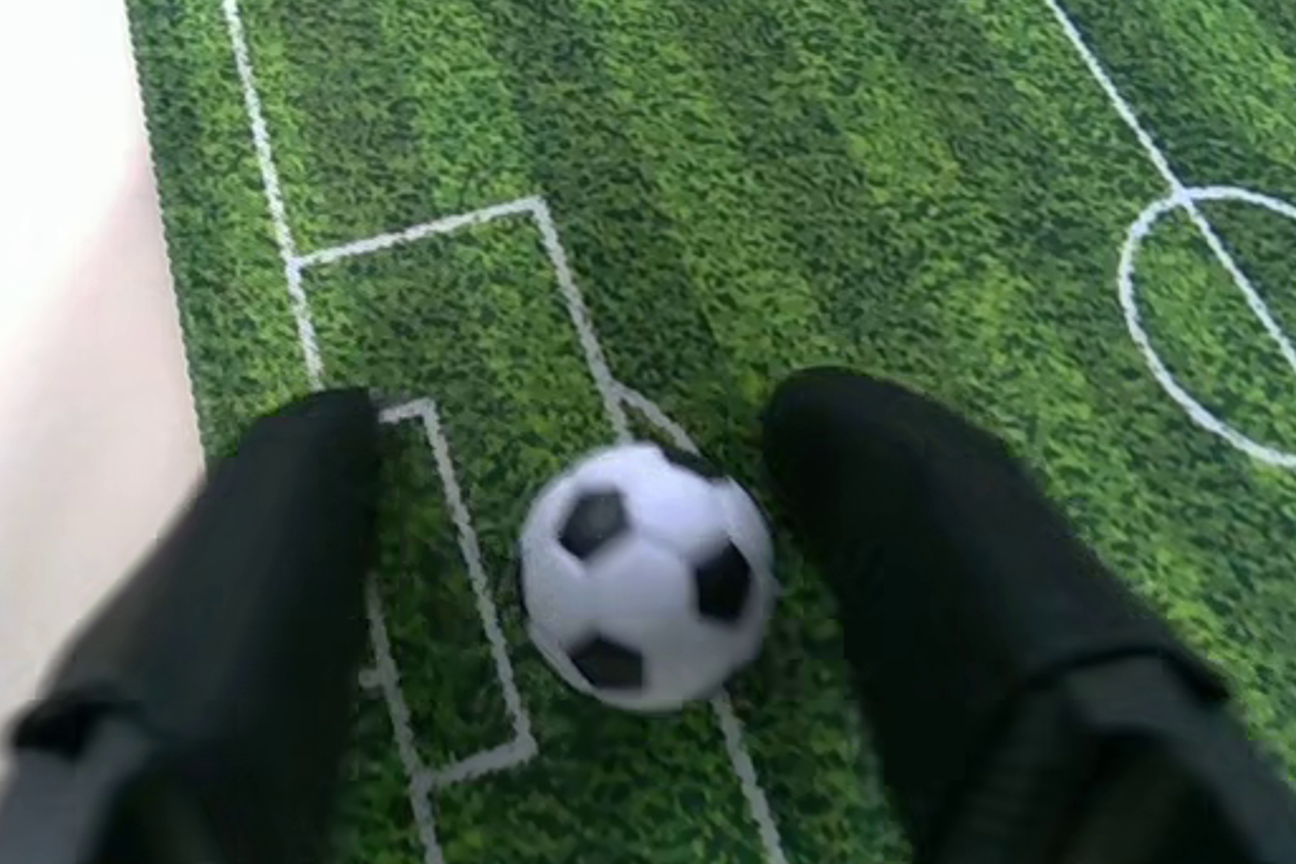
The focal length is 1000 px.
width (the soccer ball) = 1 in
